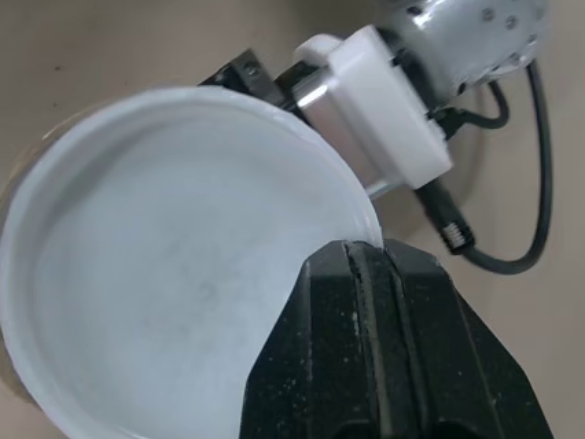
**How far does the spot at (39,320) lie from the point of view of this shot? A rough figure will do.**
9 centimetres

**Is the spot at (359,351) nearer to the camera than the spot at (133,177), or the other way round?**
the spot at (359,351)

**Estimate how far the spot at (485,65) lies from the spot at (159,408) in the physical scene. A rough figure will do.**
16 centimetres

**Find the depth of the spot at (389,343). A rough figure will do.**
7 centimetres

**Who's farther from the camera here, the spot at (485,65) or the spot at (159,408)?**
the spot at (485,65)

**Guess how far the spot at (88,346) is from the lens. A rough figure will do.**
10 centimetres

